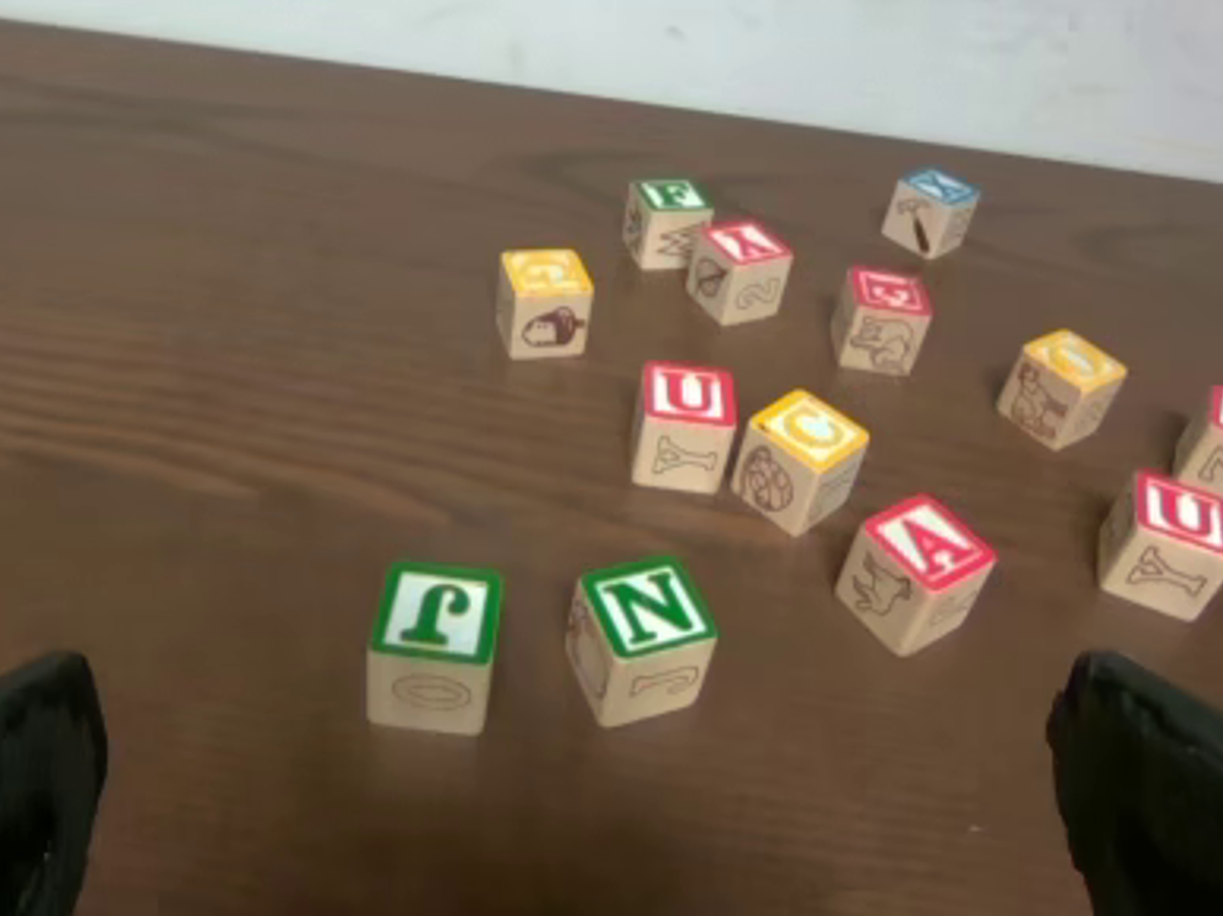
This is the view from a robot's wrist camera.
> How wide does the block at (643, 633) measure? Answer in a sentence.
Measured across, the block at (643, 633) comes to 4.0 cm.
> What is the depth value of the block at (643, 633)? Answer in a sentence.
Relative to the camera, the block at (643, 633) sits at a depth of 25.9 cm.
